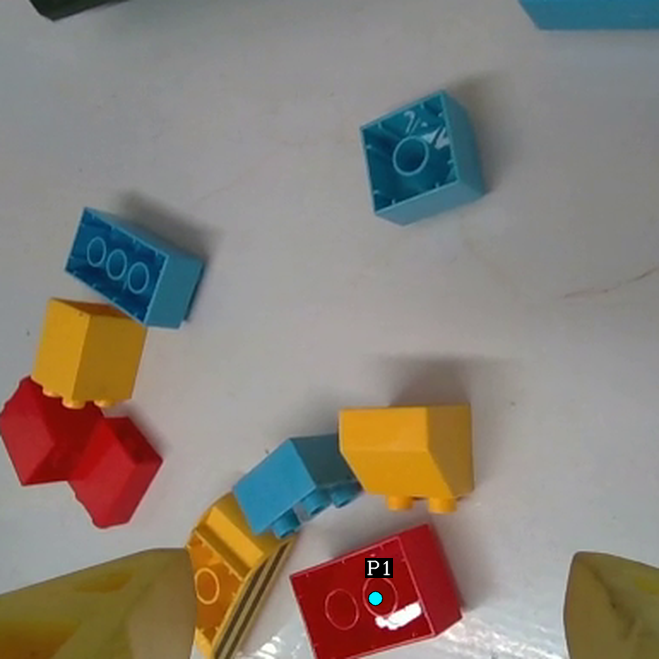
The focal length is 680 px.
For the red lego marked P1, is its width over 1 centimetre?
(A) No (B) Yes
(B)
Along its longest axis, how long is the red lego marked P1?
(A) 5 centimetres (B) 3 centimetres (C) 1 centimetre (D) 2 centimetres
(A)
